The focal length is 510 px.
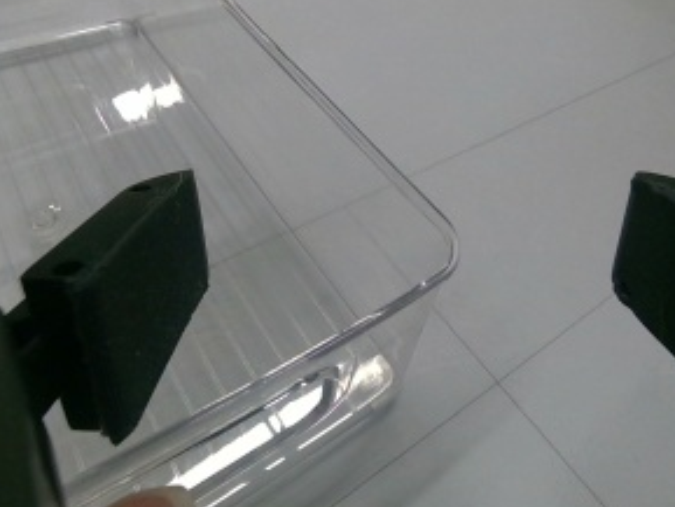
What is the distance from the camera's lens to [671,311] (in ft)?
0.27

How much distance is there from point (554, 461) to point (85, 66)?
0.892ft

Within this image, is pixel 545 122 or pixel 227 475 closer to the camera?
pixel 227 475

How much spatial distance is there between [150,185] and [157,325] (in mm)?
25

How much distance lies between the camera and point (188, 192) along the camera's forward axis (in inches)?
3.74

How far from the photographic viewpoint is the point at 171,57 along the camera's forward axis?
26.8cm

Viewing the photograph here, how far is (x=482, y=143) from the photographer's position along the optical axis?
0.24 metres

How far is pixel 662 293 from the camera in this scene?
8.3 centimetres

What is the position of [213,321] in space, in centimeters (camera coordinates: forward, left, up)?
(17.4, 4.1, -2.3)

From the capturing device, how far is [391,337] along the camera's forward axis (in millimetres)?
173

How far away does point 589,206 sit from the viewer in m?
0.21

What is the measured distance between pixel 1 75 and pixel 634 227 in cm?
28.3

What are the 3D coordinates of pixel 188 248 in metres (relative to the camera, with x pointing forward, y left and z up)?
(0.096, 0.027, 0.001)

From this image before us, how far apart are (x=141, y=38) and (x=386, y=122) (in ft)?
0.47

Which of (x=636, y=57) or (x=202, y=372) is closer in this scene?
(x=202, y=372)

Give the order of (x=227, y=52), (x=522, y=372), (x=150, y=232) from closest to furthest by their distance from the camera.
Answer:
1. (x=150, y=232)
2. (x=522, y=372)
3. (x=227, y=52)

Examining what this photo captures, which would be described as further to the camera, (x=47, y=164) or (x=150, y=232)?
(x=47, y=164)

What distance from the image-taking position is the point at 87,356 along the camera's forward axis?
7.0cm

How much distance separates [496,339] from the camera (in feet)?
0.57

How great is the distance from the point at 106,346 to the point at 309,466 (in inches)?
3.74

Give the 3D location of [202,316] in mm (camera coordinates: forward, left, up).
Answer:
(174, 45, -21)

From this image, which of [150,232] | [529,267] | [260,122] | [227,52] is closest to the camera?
[150,232]

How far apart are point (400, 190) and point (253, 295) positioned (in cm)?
7.7
